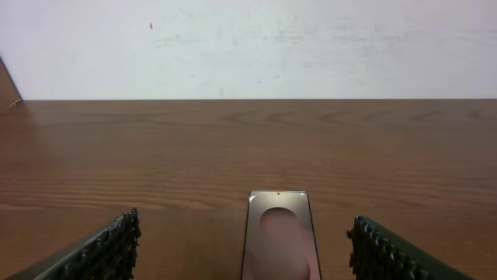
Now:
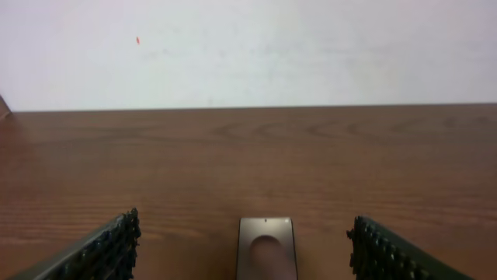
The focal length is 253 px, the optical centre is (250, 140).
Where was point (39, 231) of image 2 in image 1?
[35, 199]
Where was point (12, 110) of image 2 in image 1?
[23, 98]
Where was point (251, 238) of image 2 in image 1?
[262, 209]
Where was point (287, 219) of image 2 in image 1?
[302, 193]
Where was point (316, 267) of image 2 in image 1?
[336, 241]
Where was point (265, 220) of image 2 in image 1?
[277, 193]
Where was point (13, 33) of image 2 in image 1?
[33, 19]
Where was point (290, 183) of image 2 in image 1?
[303, 163]
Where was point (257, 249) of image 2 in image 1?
[269, 220]
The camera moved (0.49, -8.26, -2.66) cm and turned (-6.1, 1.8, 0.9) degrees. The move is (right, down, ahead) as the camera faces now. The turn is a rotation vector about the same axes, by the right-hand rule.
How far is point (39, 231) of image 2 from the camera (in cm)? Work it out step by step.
In image 1: (35, 199)
Lens distortion: small
Without the rotation = (35, 199) rotated by (6.1, -1.8, -0.9) degrees = (26, 176)
Shift in y = 176 - 231 = -55 px
Pixels from centre = 176 - 140 = 36 px
Depth = (focal length * move down - pixels from centre * move ahead) / shift = (253 * (-8.26) - 36 * (-2.66)) / (-55) = (-2089.78 - (-95.76)) / (-55) = -1994.02 / (-55) = 36.3 cm
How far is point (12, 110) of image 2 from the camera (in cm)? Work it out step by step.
In image 1: (23, 98)
Lens distortion: small
Without the rotation = (23, 98) rotated by (6.1, -1.8, -0.9) degrees = (2, 72)
Shift in y = 72 - 110 = -38 px
Pixels from centre = 72 - 140 = -68 px
Depth = (focal length * move down - pixels from centre * move ahead) / shift = (253 * (-8.26) - (-68) * (-2.66)) / (-38) = (-2089.78 - 180.88) / (-38) = -2270.66 / (-38) = 59.8 cm
